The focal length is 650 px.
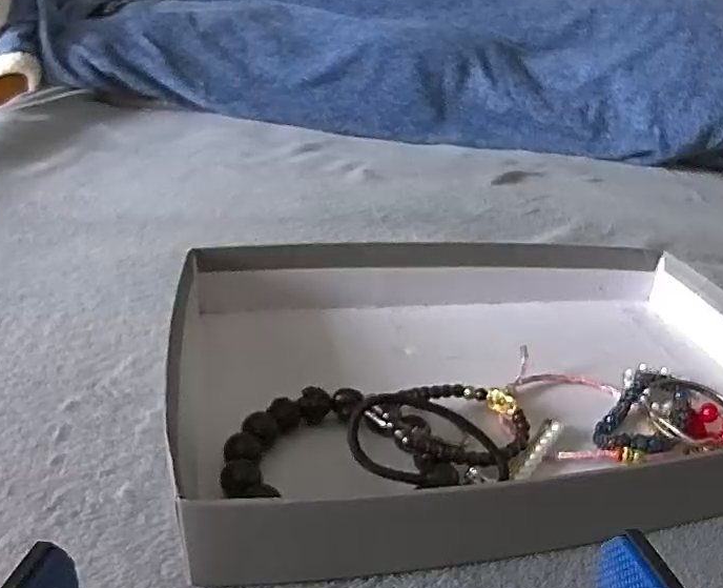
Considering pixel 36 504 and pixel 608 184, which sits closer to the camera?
pixel 36 504

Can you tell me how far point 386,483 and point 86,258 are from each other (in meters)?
0.27

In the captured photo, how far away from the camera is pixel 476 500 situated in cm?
17.5

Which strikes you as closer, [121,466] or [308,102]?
[121,466]

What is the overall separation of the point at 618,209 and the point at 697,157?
17.98 inches

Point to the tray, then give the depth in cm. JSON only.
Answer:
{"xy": [446, 543], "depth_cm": 18.1}

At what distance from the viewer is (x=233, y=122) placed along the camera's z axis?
2.875 feet

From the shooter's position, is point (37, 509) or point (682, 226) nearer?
point (37, 509)

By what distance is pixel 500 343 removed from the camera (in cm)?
32.9

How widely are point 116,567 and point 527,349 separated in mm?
224

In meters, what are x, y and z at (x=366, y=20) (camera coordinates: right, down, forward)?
(0.010, -0.440, 0.978)

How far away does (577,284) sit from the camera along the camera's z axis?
37.7 cm

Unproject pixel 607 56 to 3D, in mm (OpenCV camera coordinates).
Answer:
(409, -403, 979)

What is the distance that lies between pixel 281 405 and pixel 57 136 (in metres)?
0.60

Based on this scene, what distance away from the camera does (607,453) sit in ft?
0.78

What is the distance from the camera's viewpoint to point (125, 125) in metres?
0.80

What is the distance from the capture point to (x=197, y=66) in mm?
922

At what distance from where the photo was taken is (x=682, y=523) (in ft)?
0.68
